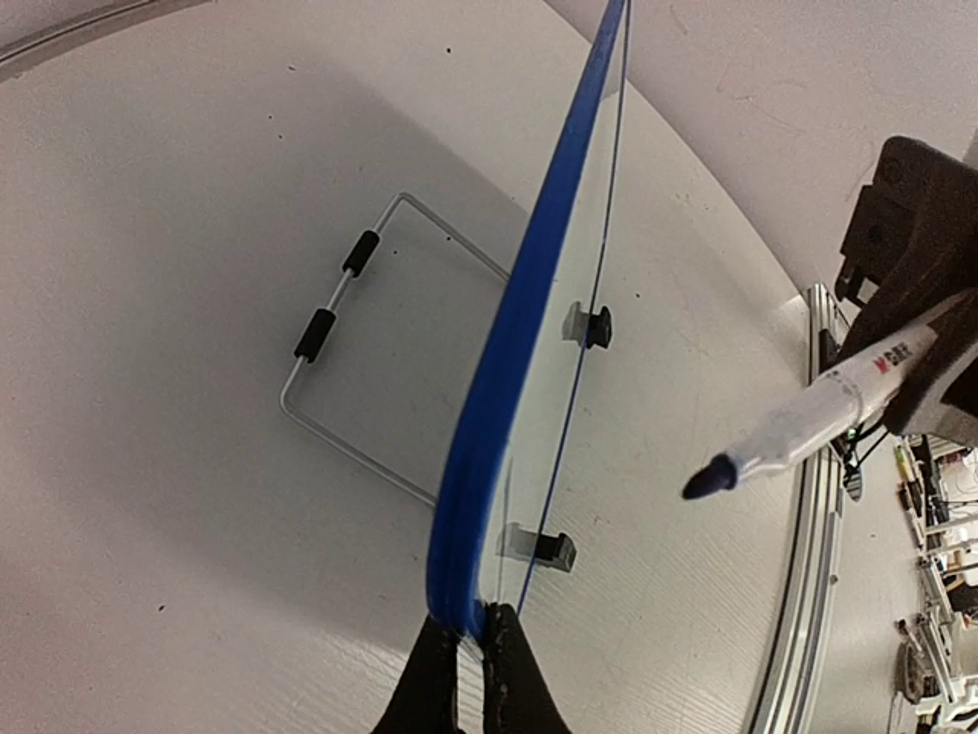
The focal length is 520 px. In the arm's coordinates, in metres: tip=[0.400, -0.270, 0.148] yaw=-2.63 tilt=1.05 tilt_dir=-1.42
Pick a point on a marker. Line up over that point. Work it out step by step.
Marker: at (858, 389)
Going straight down, the gripper lands at: (307, 611)
Error right in the image ≈ 0.021 m
Error up in the image ≈ 0.026 m
Image right, in the arm's axes = (cos(yaw), sin(yaw)) = (cos(-2.63), sin(-2.63)) = (-0.872, -0.490)
Image up, in the arm's axes = (-sin(yaw), cos(yaw)) = (0.490, -0.872)
Move = error right × image right + error up × image up = 0.021 × (-0.872, -0.490) + 0.026 × (0.490, -0.872) = (-0.006, -0.033) m
New position = tip + move = (0.400, -0.270) + (-0.006, -0.033) = (0.394, -0.303) m
Length of the move = √((-0.006)² + (-0.033)²) = 0.034 m
Lined up to begin with (within 0.02 m)? 0.034 ≥ 0.02, so no
